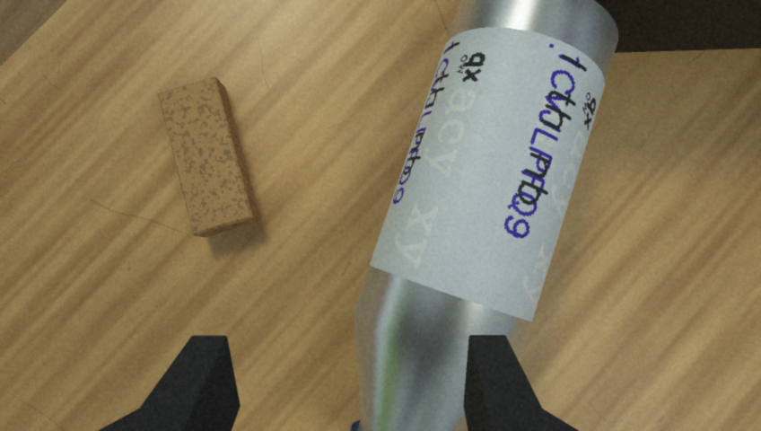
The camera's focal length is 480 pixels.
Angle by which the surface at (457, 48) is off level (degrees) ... 57
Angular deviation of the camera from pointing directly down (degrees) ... 6
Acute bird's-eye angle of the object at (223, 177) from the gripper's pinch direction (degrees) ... 74
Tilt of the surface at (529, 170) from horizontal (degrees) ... 15
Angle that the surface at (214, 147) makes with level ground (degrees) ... 0
